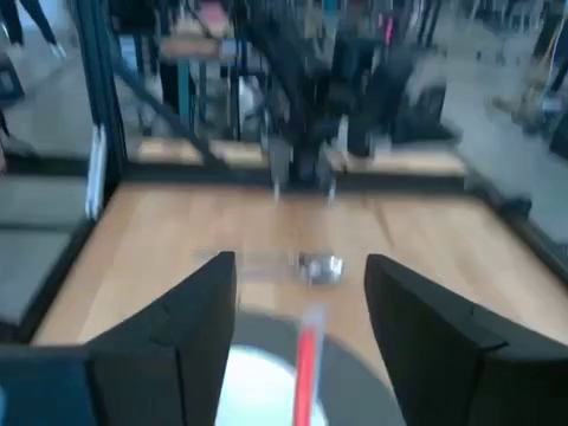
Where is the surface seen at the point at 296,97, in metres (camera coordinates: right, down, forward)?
(0.019, -0.189, 0.630)

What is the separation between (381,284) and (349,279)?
506 millimetres

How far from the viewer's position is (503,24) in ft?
15.039

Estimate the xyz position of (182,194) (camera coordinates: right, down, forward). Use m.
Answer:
(-0.206, -0.037, 0.771)

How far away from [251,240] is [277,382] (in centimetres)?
27.5

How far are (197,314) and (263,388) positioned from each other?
1.263 feet

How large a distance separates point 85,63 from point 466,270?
68.1cm

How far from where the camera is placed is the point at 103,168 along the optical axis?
2.181 feet

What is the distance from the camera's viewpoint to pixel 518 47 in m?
4.596

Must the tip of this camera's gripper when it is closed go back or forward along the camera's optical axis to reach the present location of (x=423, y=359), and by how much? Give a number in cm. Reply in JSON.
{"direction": "back", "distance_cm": 3.2}

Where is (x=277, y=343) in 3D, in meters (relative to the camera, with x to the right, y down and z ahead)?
(-0.009, 0.162, 0.479)

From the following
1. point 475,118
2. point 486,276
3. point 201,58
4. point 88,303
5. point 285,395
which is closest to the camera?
point 285,395

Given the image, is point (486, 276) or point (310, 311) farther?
point (486, 276)

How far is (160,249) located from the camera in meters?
0.619

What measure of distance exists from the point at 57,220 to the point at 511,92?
185.54 inches

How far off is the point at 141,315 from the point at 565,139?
3960 millimetres

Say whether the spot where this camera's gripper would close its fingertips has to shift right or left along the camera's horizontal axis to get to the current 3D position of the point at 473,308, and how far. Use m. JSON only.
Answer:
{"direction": "right", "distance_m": 0.032}

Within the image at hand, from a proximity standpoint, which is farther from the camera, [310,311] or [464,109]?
[464,109]

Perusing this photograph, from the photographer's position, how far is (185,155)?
2.691 ft

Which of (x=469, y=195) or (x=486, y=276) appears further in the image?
(x=469, y=195)

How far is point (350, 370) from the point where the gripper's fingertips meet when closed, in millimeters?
390

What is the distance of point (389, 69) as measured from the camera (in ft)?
1.693

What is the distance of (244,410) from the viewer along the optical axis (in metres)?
0.399

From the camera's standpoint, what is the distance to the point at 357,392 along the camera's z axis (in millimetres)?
431

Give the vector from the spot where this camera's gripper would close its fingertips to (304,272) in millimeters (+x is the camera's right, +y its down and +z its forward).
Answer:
(26, 74, 485)

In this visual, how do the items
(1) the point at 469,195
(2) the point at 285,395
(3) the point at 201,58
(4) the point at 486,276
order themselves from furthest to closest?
1. (3) the point at 201,58
2. (1) the point at 469,195
3. (4) the point at 486,276
4. (2) the point at 285,395

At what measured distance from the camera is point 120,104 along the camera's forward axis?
654 millimetres
